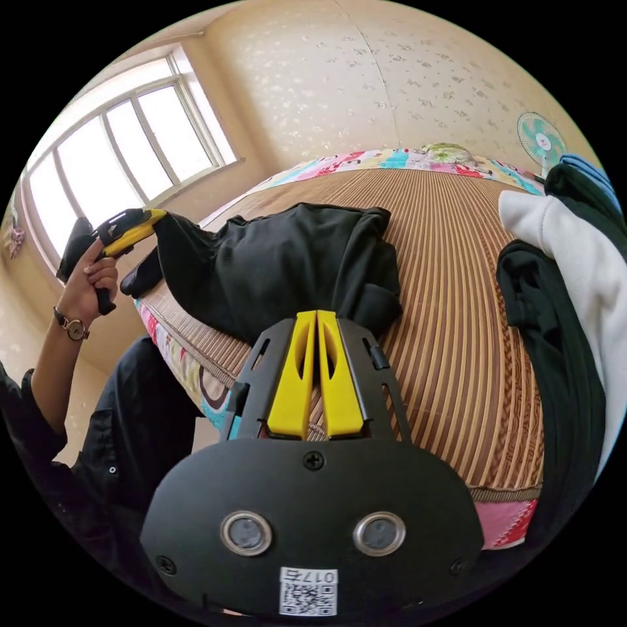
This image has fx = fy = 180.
<question>dist point x=405, y=226 to the mat seen at x=450, y=313? Report lengths in inches. Number only.</question>
<answer>7.3</answer>
<question>dist point x=405, y=369 to point x=190, y=353? Report lengths in inches. Number only.</question>
<answer>9.7</answer>
<question>dist point x=447, y=259 to point x=292, y=183? Report lengths in inches. Number only.</question>
<answer>34.6</answer>
<question>dist point x=465, y=224 to point x=394, y=339? Report lengths in inches. Number only.</question>
<answer>10.7</answer>
<question>Estimate depth: the mat seen at x=450, y=313. Report lengths in inches. Number only.</question>
<answer>5.7</answer>
<question>What's the range from the camera to point x=465, y=224? Report lengths in inches. Number only.</question>
<answer>8.7</answer>
<question>For this image, determine the depth of point x=405, y=369. Report lengths in inches. Number only.</question>
<answer>5.2</answer>
